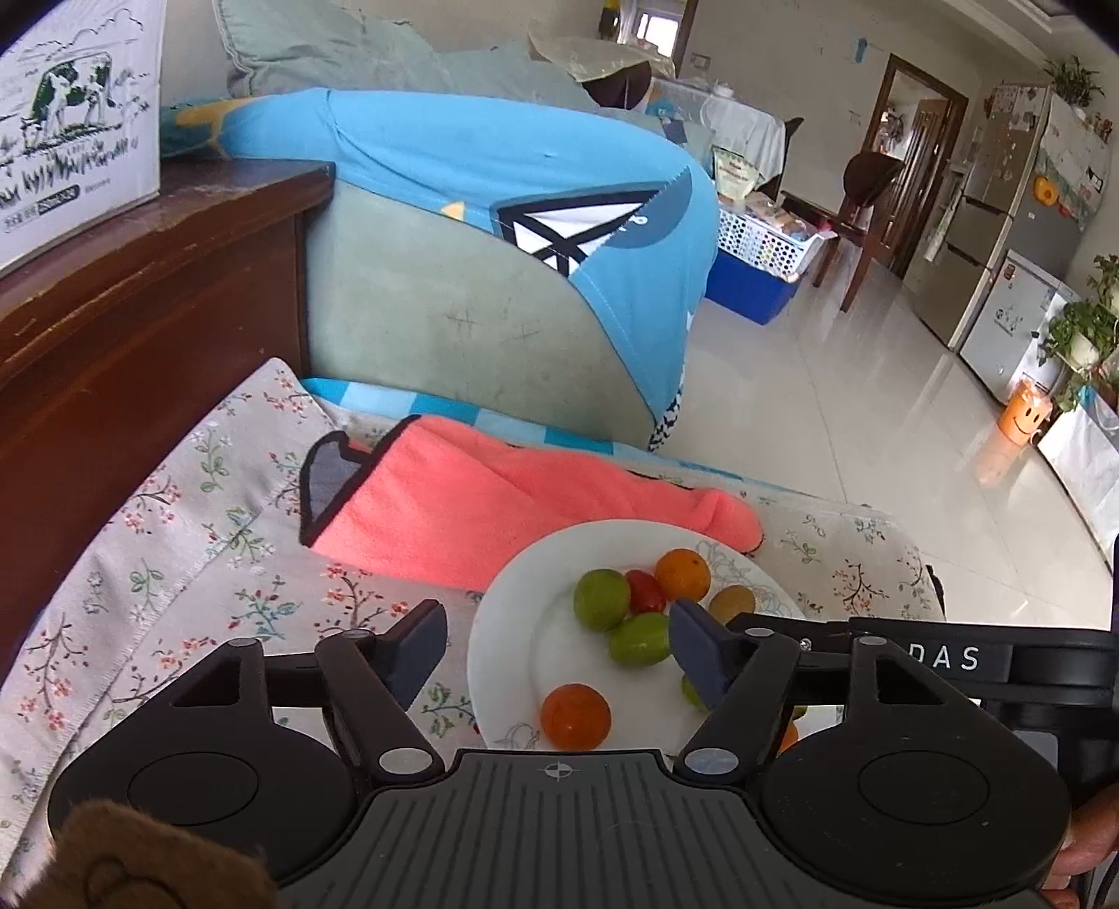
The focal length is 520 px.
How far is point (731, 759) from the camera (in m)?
0.061
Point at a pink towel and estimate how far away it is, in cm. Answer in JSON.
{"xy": [445, 503], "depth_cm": 29.5}
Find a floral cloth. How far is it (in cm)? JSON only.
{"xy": [200, 560], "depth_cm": 25.3}
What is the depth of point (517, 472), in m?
0.330
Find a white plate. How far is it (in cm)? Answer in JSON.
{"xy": [530, 645], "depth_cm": 25.3}
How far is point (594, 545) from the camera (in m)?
0.306
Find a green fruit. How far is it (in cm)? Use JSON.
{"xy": [603, 588], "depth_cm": 26.5}
